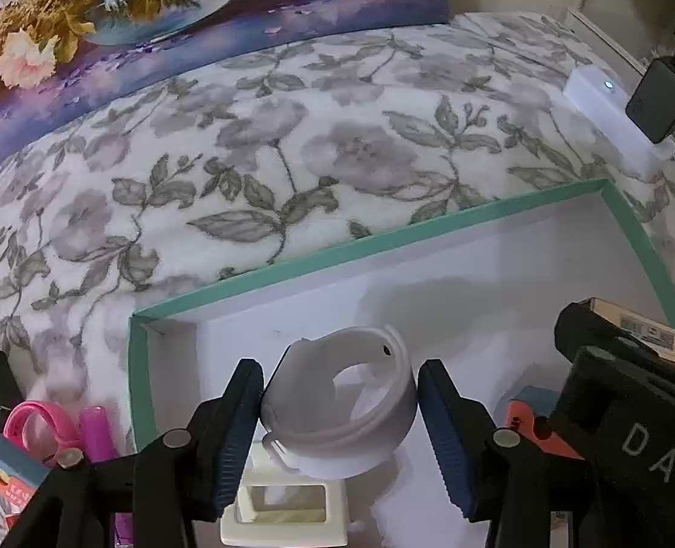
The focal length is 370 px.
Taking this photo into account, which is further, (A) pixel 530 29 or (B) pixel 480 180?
(A) pixel 530 29

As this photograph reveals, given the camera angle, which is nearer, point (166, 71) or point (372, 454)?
point (372, 454)

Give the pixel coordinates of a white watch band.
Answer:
(339,402)

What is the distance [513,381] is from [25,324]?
0.319 m

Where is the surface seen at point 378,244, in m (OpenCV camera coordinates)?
(0.020, -0.014, 0.181)

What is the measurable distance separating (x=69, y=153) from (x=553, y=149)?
16.67 inches

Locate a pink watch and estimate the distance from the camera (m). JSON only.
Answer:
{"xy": [37, 429], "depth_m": 0.166}

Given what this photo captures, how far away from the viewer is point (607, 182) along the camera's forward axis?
184mm

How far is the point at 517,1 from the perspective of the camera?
0.372 metres

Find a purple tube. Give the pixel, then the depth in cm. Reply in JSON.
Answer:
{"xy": [97, 432], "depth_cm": 15.9}

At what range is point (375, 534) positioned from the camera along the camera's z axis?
0.139 meters

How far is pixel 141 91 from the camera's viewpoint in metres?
0.303

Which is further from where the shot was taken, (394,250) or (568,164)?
(568,164)

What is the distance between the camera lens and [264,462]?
0.437 feet

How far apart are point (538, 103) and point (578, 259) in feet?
0.507

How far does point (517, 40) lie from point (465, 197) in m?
0.254

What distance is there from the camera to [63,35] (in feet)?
0.745

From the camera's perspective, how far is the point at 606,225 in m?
0.194

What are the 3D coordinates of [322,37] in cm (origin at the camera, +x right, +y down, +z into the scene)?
(-1.5, -23.6, 31.5)

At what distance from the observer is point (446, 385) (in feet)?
0.308
